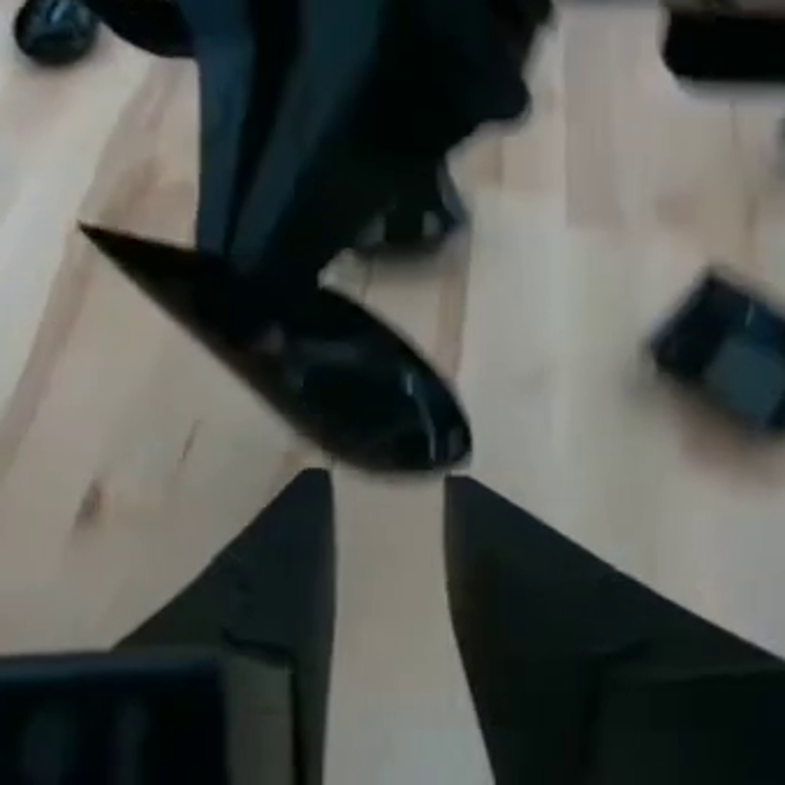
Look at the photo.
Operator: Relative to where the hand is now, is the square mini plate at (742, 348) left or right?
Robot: right
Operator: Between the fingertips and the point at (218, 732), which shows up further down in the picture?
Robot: the point at (218, 732)
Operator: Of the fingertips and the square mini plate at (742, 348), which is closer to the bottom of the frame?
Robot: the fingertips
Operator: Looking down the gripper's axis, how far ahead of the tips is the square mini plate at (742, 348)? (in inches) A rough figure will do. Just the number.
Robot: 8
